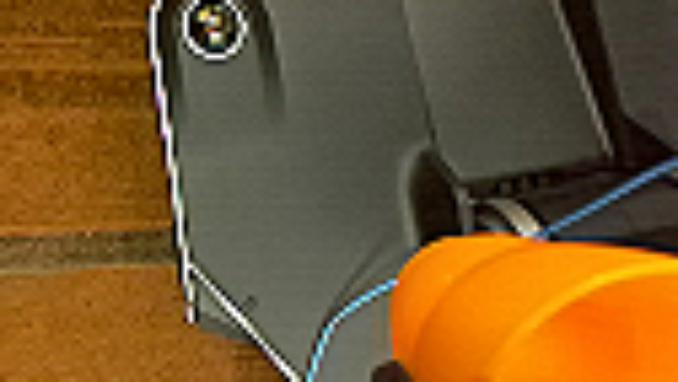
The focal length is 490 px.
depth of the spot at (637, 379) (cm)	15
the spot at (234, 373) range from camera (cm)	70
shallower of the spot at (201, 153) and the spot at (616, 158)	spot at (201, 153)
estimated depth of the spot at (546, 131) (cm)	49
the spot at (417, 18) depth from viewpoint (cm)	48
